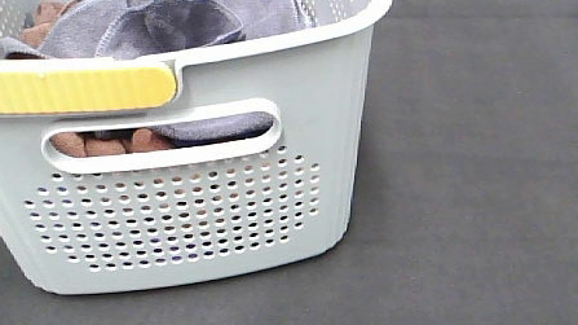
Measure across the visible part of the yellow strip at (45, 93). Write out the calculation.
Physical span ~ 2.0 cm
Endpoints: (45, 113), (46, 71)
Span in pixels = sqrt((46 - 45)**2 + (113 - 71)**2) = 42 px
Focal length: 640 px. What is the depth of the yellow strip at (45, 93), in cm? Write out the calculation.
Depth = focal length * physical span / span in pixels = 640 * 2.0 / 42 = 30.5 cm
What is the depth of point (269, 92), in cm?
32.8
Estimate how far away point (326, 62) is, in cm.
32.7
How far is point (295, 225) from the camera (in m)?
0.426
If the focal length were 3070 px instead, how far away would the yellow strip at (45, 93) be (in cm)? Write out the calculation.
Depth = focal length * physical span / span in pixels = 3070 * 2.0 / 42 = 146.2 cm
